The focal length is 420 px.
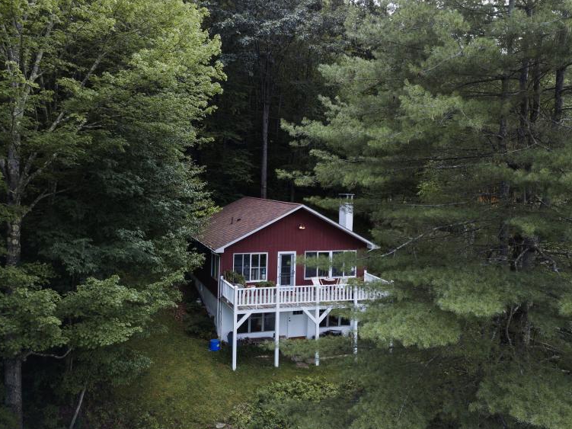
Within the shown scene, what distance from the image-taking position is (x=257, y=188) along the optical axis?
27.8m

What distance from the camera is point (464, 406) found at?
233 inches

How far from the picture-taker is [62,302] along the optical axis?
802cm

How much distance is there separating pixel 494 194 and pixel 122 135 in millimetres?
7629

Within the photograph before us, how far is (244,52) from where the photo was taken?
22.2 m

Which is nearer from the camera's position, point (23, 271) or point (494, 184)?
point (494, 184)

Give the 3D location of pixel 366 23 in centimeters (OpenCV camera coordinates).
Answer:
(131, -311, 682)

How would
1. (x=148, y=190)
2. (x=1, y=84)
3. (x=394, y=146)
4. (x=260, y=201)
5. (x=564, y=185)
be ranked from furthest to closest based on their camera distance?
(x=260, y=201)
(x=148, y=190)
(x=1, y=84)
(x=394, y=146)
(x=564, y=185)

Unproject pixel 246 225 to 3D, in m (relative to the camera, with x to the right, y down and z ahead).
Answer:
(-1.50, 0.43, 16.05)

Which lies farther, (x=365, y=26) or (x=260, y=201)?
(x=260, y=201)

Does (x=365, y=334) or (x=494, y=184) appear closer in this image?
(x=365, y=334)

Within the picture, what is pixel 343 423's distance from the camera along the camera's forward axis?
669 cm

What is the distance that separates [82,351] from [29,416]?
86.4 inches

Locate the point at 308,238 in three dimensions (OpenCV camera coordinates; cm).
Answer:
(87, 89, 1596)

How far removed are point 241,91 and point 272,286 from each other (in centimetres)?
1405

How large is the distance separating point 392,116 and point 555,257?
3.41 metres

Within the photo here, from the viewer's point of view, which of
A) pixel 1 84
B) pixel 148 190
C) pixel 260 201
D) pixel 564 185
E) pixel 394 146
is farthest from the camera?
pixel 260 201

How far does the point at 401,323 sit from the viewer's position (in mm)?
5426

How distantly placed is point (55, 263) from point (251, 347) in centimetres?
719

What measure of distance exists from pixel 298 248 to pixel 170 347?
5.62m

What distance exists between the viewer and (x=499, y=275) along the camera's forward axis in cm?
574

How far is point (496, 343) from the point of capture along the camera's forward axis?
6104mm

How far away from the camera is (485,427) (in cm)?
576
